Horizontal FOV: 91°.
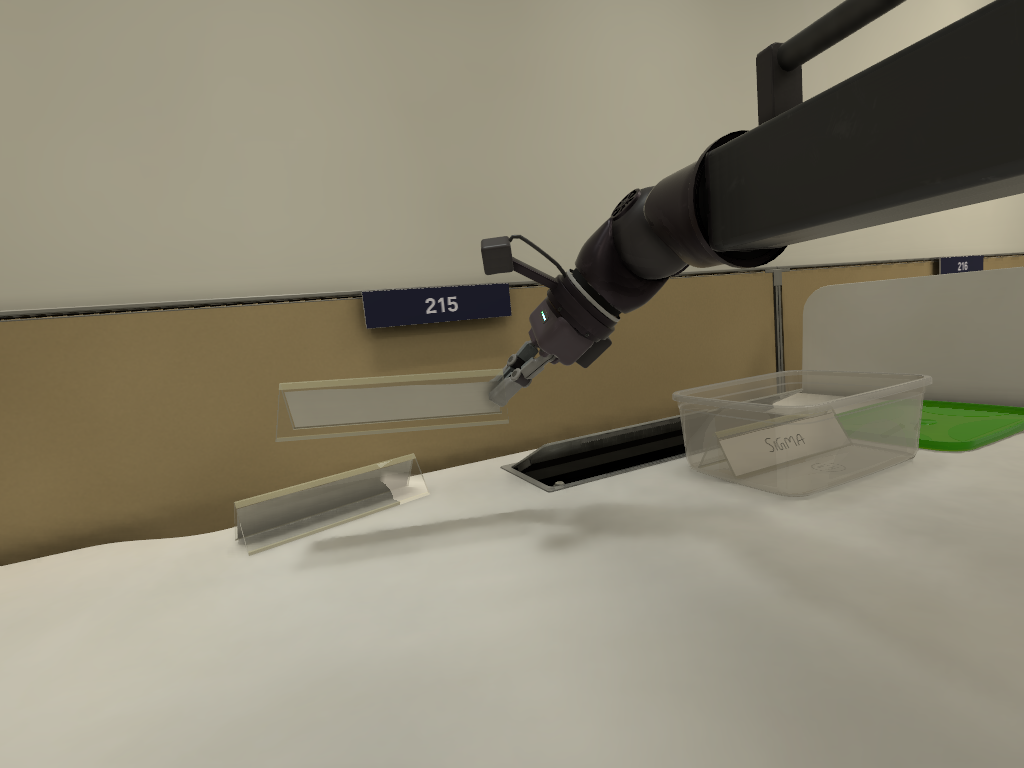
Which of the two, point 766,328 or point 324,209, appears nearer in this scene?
point 324,209

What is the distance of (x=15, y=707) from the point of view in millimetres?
289

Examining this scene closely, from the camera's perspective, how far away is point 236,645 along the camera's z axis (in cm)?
32.9

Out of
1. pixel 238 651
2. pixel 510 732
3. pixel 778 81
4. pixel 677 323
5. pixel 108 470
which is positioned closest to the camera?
pixel 510 732

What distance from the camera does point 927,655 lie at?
26.0 centimetres

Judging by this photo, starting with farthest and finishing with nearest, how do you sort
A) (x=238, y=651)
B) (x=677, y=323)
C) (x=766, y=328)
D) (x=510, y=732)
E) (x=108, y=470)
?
(x=766, y=328) > (x=677, y=323) > (x=108, y=470) > (x=238, y=651) > (x=510, y=732)

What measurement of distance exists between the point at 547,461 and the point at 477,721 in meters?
0.468

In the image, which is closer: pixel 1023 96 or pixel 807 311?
pixel 1023 96

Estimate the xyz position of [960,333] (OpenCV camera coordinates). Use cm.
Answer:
(68.2, -7.7, 76.2)

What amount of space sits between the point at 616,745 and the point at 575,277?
12.59 inches

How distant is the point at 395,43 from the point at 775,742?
0.856m

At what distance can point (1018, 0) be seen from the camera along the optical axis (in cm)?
16.2

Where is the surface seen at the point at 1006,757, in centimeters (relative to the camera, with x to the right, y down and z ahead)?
(19.8, 14.9, 20.0)

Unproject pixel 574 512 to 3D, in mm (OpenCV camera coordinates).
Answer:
(62, 128, 499)

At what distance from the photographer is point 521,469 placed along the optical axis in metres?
0.663

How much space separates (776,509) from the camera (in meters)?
0.459

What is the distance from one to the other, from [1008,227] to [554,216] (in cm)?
158.7

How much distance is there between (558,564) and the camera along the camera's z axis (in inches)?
15.58

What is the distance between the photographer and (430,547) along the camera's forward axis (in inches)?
17.74

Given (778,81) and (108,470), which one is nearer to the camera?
(778,81)

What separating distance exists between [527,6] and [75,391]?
0.826 meters

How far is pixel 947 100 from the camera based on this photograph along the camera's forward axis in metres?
0.184

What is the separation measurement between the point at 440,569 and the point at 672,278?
0.694m
